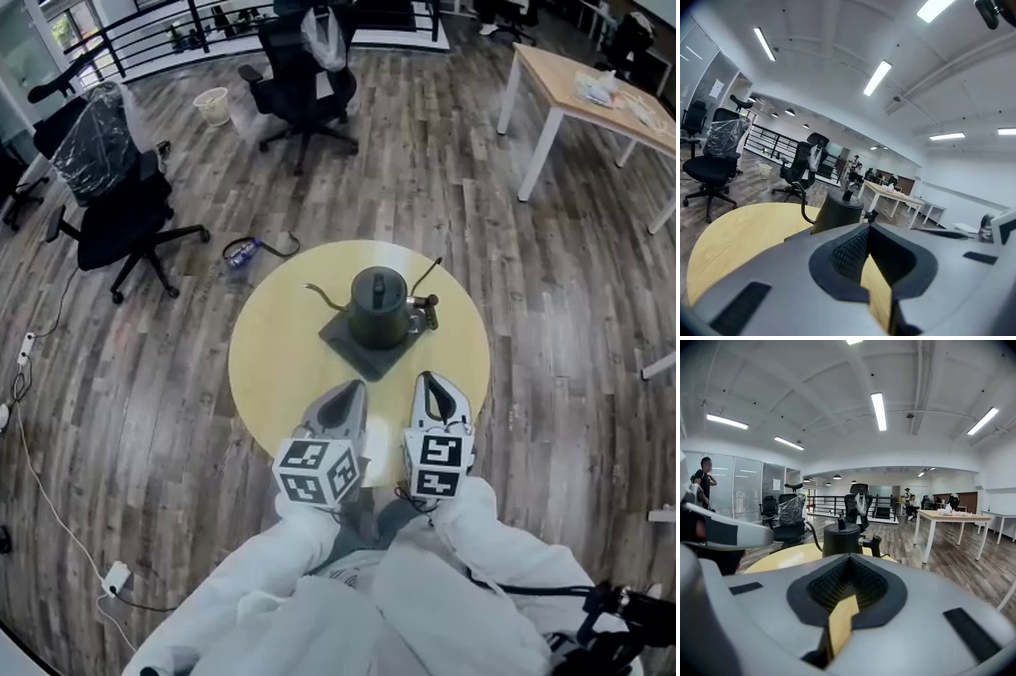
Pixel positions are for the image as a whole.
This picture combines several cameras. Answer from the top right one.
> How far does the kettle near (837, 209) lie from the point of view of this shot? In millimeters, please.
The kettle near (837, 209) sits about 274 millimeters away.
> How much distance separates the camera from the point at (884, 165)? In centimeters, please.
Close to 634.0 centimeters.
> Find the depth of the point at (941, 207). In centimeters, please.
Looks like 292.5 centimeters.
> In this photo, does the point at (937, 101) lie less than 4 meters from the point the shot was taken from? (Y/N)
Y
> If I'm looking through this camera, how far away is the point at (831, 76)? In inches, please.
It's roughly 138.5 inches from the lens.
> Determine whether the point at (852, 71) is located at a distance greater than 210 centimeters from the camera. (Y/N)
Y
